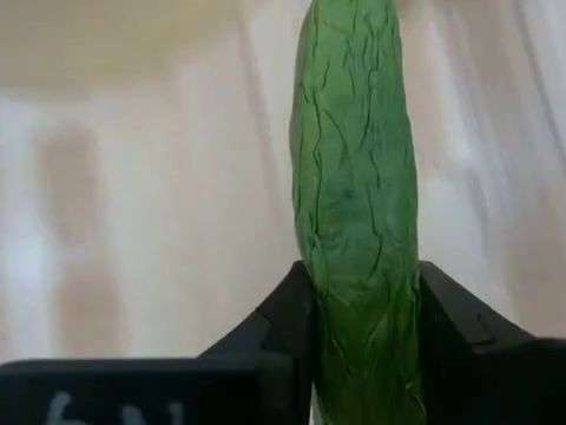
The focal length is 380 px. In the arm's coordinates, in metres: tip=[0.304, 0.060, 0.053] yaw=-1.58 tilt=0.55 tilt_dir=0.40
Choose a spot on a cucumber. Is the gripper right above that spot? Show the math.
Cucumber: at (351, 143)
Where the gripper would land: (352, 280)
Gap right in the image ≈ 0.005 m
Gap up in the image ≈ 0.030 m
Image right, in the arm's axes = (cos(yaw), sin(yaw)) = (cos(-1.58), sin(-1.58)) = (-0.009, -1.000)
Image up, in the arm's axes = (-sin(yaw), cos(yaw)) = (1.000, -0.009)
Move = gap right * image right + gap up * image up = 0.005 * (-0.009, -1.000) + 0.030 * (1.000, -0.009) = (0.030, -0.005) m
New position = tip + move = (0.304, 0.060) + (0.030, -0.005) = (0.334, 0.055) m
Distance to move = sqrt(0.030^2 + (-0.005)^2) = 0.030 m
Lined up (within 0.02 m)? 0.030 >= 0.02, so no
